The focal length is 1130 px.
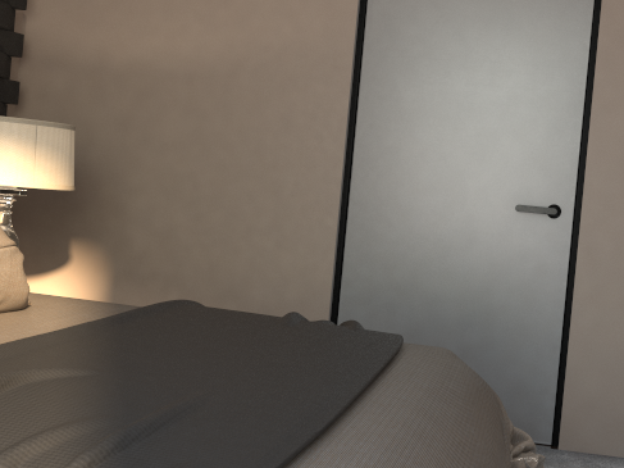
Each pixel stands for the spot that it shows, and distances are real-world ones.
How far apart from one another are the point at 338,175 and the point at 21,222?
1430 millimetres

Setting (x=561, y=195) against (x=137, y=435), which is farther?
(x=561, y=195)

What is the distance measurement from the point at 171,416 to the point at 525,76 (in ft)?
10.8

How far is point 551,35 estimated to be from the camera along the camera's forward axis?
4574 millimetres

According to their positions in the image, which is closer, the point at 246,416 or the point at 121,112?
the point at 246,416

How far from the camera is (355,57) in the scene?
4739 millimetres

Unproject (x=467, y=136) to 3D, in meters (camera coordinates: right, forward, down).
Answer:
(0.65, 4.66, -0.41)

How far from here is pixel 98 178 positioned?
495cm

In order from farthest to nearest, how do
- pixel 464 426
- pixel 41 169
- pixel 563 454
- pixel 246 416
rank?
pixel 563 454, pixel 41 169, pixel 464 426, pixel 246 416

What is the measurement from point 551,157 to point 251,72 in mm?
1311

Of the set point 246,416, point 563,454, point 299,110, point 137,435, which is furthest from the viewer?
point 299,110

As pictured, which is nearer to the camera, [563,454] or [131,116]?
[563,454]

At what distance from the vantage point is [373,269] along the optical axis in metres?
4.76

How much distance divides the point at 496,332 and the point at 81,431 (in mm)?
3269

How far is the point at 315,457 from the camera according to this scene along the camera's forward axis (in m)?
1.65

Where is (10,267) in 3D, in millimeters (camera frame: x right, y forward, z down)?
(-662, 2541, 73)

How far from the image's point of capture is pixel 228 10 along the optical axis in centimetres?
481

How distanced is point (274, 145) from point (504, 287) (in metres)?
1.13

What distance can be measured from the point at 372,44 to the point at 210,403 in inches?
125

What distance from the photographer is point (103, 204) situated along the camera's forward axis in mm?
4948

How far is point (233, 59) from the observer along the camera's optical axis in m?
4.81

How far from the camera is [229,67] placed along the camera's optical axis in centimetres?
481

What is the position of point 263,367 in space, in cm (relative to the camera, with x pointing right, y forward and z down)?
(-9, 210, 25)
